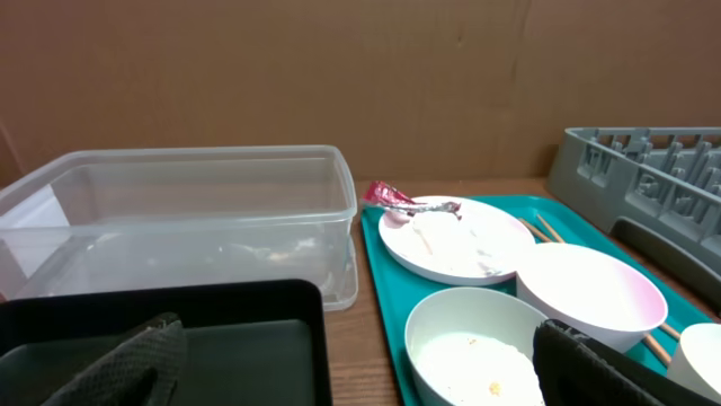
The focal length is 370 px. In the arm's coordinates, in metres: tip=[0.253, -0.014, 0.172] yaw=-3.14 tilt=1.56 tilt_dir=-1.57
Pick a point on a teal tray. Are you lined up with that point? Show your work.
Teal tray: pixel (403, 288)
Where the gripper would land if lowered vertically: below the picture
Gap right in the picture: about 0.052 m
Gap up in the picture: about 0.232 m
Picture right, in the arm's axes = (cos(yaw), sin(yaw)) = (cos(-3.14), sin(-3.14)) = (-1.000, -0.002)
Picture up, in the arm's axes = (-sin(yaw), cos(yaw)) = (0.002, -1.000)
Move = gap right * picture right + gap up * picture up = 0.052 * (-1.000, -0.002) + 0.232 * (0.002, -1.000) = (-0.052, -0.232) m
Target = tip + move = (0.253, -0.014) + (-0.052, -0.232) = (0.201, -0.246) m
Length of the move = sqrt((-0.052)^2 + (-0.232)^2) = 0.238 m
Lined up (within 0.02 m)? 0.238 >= 0.02, so no
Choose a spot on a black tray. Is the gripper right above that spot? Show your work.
Black tray: pixel (256, 364)
Where the gripper would land if lowered vertically: below the picture
Gap right in the picture: about -0.076 m
Gap up in the picture: about 0.133 m
Picture right, in the arm's axes = (cos(yaw), sin(yaw)) = (cos(-3.14), sin(-3.14)) = (-1.000, -0.002)
Picture up, in the arm's axes = (-sin(yaw), cos(yaw)) = (0.002, -1.000)
Move = gap right * picture right + gap up * picture up = -0.076 * (-1.000, -0.002) + 0.133 * (0.002, -1.000) = (0.076, -0.133) m
Target = tip + move = (0.253, -0.014) + (0.076, -0.133) = (0.329, -0.147) m
Length of the move = sqrt(0.076^2 + (-0.133)^2) = 0.153 m
Lined up (within 0.02 m)? 0.153 >= 0.02, so no
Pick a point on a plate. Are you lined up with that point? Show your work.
Plate: pixel (504, 237)
Where the gripper would land if lowered vertically: below the picture
Gap right in the picture: about 0.187 m
Gap up in the picture: about 0.323 m
Picture right, in the arm's axes = (cos(yaw), sin(yaw)) = (cos(-3.14), sin(-3.14)) = (-1.000, -0.002)
Picture up, in the arm's axes = (-sin(yaw), cos(yaw)) = (0.002, -1.000)
Move = gap right * picture right + gap up * picture up = 0.187 * (-1.000, -0.002) + 0.323 * (0.002, -1.000) = (-0.186, -0.323) m
Target = tip + move = (0.253, -0.014) + (-0.186, -0.323) = (0.067, -0.337) m
Length of the move = sqrt((-0.186)^2 + (-0.323)^2) = 0.373 m
Lined up (within 0.02 m)? 0.373 >= 0.02, so no
